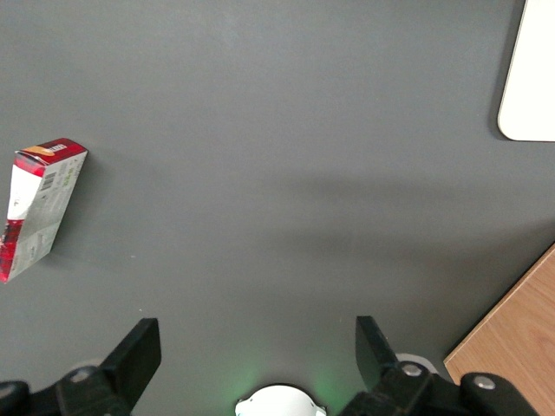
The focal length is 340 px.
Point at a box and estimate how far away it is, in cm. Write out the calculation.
Location: (37, 209)
Endpoints: (2, 282), (55, 140)
Size in pixels = √((55 − 2)² + (282 − 140)²) = 152 px
Real size ≈ 22.5 cm
Depth = focal length × real size ÷ size in pixels = 340 × 22.5 ÷ 152 = 50.3 cm
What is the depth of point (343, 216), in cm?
54.8
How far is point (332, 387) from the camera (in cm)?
67.5
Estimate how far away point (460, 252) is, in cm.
56.2
